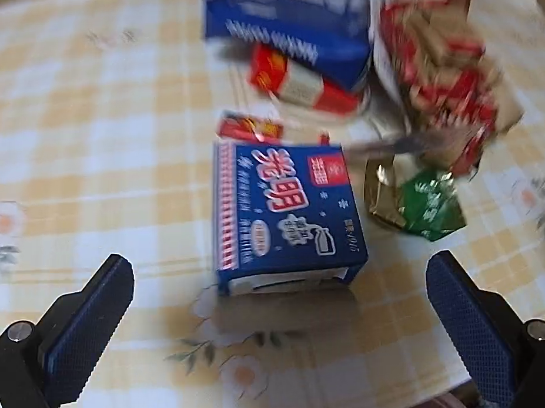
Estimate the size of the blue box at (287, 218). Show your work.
Actual size ≈ 8.7 cm
Edges: (282, 146), (293, 290)
Size in the image = sqrt((293 - 282)^2 + (290 - 146)^2) = 144 px
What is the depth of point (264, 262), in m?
0.174
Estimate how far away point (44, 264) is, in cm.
19.2
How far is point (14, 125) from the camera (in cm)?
26.4
